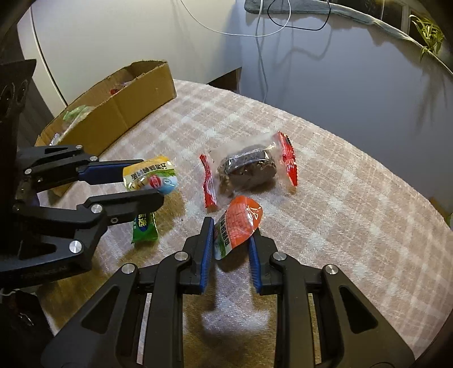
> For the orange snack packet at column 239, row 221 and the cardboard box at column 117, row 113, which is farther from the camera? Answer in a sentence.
The cardboard box sits farther back.
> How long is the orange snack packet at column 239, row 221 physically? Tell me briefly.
4.7 centimeters, roughly.
